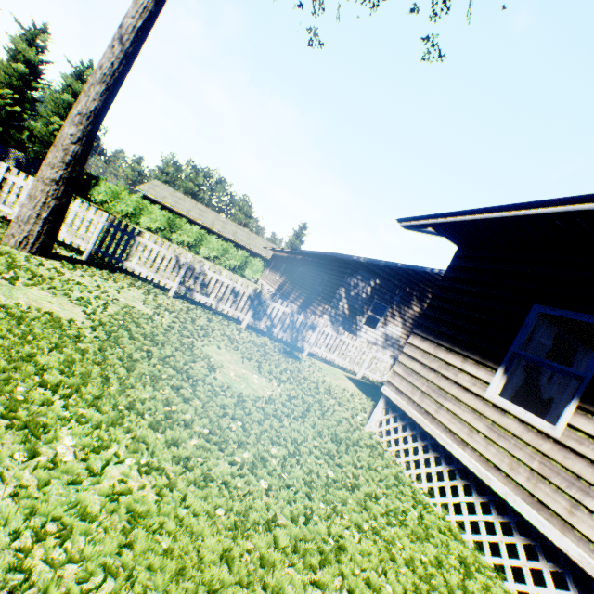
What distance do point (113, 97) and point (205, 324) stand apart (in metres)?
5.62

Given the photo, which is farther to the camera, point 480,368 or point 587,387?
point 480,368

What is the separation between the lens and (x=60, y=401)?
115 inches

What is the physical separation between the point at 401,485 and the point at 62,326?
5.65 meters

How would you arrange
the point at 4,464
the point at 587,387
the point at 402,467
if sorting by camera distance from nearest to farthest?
the point at 4,464, the point at 587,387, the point at 402,467

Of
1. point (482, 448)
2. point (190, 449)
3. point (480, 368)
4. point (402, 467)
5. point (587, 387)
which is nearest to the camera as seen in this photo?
point (190, 449)

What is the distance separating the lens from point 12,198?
25.5ft

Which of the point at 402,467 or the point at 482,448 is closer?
the point at 482,448

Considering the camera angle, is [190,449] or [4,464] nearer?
[4,464]

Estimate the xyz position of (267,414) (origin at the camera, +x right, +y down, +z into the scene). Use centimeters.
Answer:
(-48, 193, 487)

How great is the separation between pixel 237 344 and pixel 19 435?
5.30 meters

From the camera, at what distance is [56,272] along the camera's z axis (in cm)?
616

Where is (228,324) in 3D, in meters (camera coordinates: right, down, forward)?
(-2.13, 0.86, 9.28)

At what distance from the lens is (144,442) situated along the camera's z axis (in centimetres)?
292

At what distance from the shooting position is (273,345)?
31.6 ft

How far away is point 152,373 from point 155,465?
5.88 feet

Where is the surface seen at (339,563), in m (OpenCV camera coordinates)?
(0.38, 2.38, 2.65)

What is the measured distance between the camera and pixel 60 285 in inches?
219

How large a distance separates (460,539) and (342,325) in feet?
37.9

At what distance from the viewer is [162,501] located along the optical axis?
7.93 feet

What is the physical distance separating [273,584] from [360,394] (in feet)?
24.3

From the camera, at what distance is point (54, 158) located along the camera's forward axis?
6.37 m

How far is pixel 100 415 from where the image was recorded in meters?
2.89
